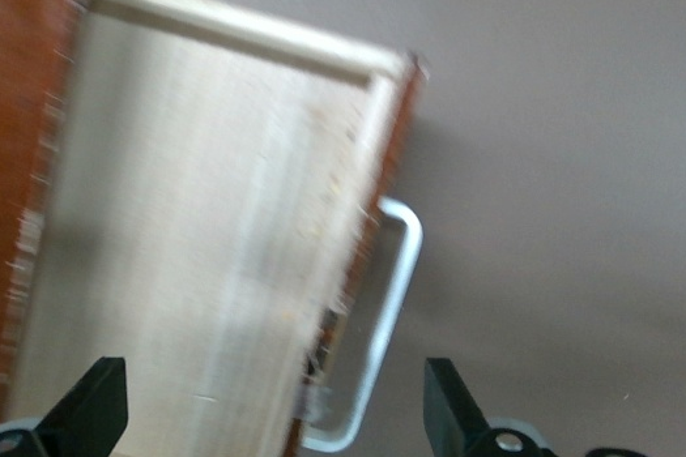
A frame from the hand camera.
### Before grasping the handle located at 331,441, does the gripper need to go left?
Nope.

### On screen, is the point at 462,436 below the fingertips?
Yep.

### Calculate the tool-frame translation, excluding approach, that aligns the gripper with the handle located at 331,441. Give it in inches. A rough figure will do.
It's 1 inch to the right and 5 inches down in the gripper's frame.

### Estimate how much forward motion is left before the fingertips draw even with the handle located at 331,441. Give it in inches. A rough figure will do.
About 6 inches, forward only.

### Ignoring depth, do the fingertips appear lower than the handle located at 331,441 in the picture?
Nope.

